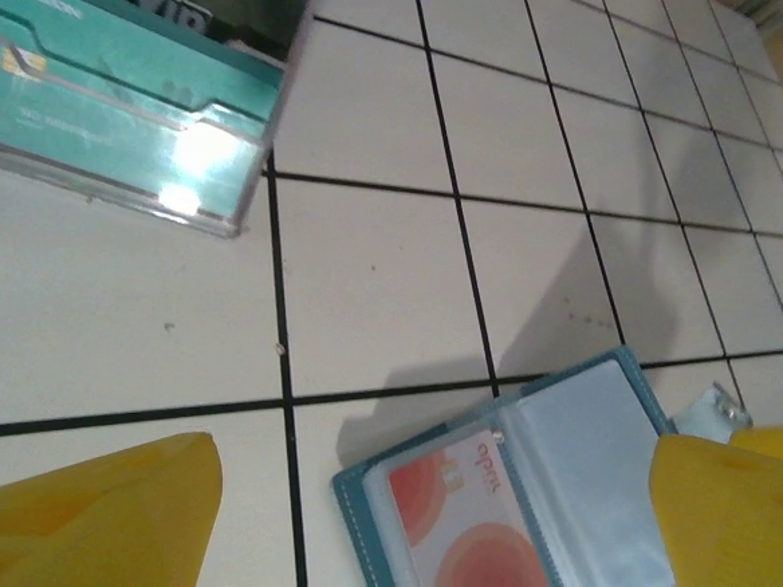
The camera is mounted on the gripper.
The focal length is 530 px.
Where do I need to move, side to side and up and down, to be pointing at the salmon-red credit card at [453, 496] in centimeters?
0.9 right; 10.5 down
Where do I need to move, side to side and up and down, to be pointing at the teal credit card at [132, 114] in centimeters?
10.4 left; 3.9 up
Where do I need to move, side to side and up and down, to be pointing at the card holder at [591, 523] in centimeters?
7.3 right; 13.7 down
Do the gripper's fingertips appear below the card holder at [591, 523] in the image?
no
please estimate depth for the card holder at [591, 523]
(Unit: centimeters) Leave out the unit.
23.8
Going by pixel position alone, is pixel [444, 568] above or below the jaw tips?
below
